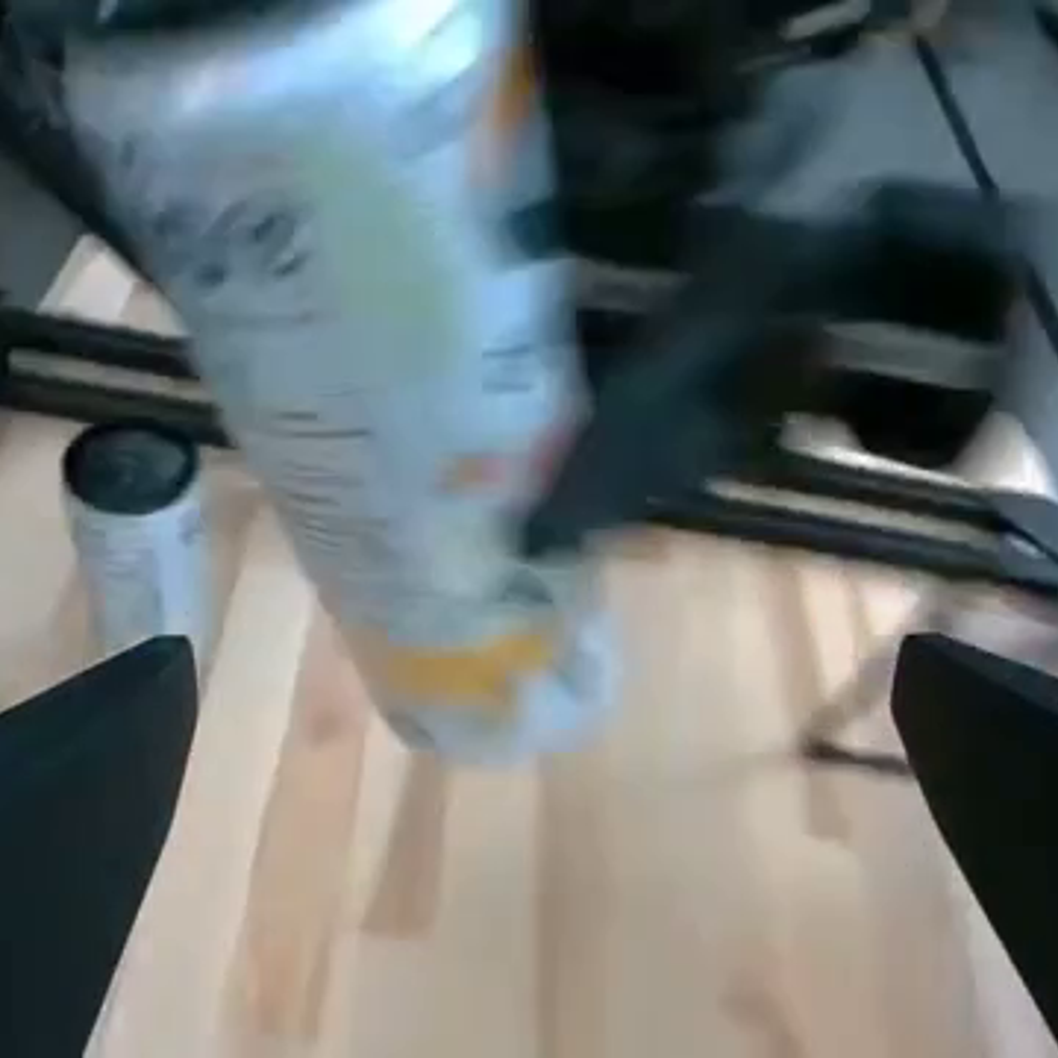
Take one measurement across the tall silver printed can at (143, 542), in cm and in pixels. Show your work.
Actual size ≈ 5.0 cm
Edges: (78, 549), (204, 536)
Apparent size = sqrt((204 - 78)^2 + (549 - 536)^2) = 127 px
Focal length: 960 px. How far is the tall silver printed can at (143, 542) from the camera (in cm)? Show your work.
Depth = focal length * actual size / apparent size = 960 * 5.0 / 127 = 37.8 cm
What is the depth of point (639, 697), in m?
0.545
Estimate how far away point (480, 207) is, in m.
0.127
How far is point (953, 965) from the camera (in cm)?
47.5
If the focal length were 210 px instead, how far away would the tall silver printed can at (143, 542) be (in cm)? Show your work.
Depth = focal length * actual size / apparent size = 210 * 5.0 / 127 = 8.3 cm
